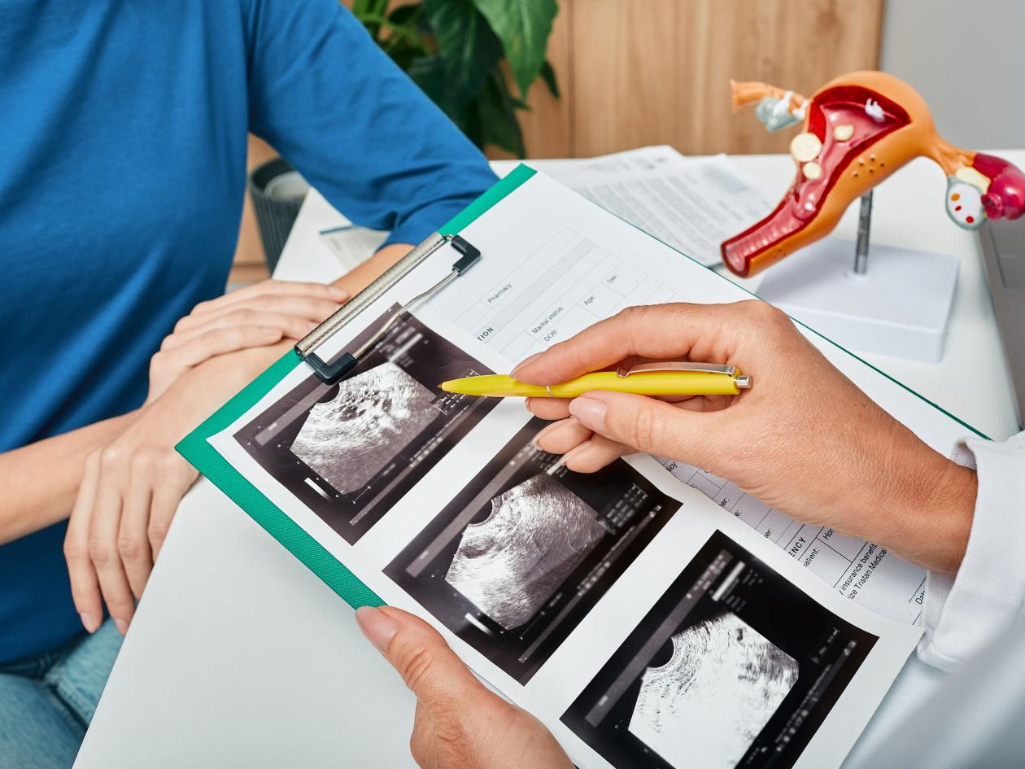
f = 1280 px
The z-distance from the camera to the green clipboard at column 280, row 367 is 608 mm.
The z-distance from the camera to the yellow ballpoint pen at column 614, row 382 is 578 mm.
The z-distance from the camera to the metal clipboard clip at column 371, row 296 is 628 mm.
The z-distance from the camera to the surface at column 89, row 404 is 775 mm.
The z-distance from the camera to the surface at column 893, row 214 is 818 mm.
